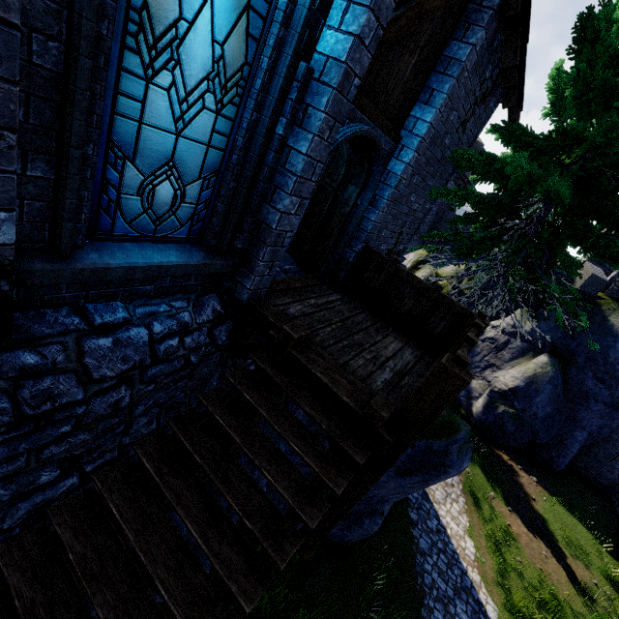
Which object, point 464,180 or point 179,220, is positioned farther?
point 464,180

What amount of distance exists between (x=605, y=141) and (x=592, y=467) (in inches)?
963

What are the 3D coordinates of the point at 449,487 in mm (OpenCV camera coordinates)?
(6601, 8428, 14617)

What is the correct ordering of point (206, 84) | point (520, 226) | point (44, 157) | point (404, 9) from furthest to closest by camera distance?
point (520, 226) > point (404, 9) > point (206, 84) > point (44, 157)

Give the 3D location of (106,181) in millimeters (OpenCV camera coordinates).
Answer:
(-1781, -1127, 2721)

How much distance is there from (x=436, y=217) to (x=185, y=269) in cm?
3729

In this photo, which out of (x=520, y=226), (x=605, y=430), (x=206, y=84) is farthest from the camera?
(x=605, y=430)

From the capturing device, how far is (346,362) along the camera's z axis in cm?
459

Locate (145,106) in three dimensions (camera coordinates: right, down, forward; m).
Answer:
(-1.38, -1.70, 2.60)

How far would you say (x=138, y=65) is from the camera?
7.87 feet

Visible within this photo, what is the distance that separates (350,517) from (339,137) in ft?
30.9

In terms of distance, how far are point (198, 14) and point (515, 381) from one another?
24.2 metres

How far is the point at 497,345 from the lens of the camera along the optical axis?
22.3 meters

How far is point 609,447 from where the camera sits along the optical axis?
20.2 meters

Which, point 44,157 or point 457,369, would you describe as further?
point 457,369

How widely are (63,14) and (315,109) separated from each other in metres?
2.30

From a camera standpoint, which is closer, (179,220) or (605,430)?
(179,220)

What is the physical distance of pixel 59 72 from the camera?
2.05 metres

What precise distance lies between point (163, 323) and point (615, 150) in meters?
8.30

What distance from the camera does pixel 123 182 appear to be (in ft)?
9.27

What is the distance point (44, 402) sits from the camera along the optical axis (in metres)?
2.80

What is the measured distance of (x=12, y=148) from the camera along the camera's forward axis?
1.79 meters

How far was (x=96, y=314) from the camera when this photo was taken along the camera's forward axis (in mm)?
3193
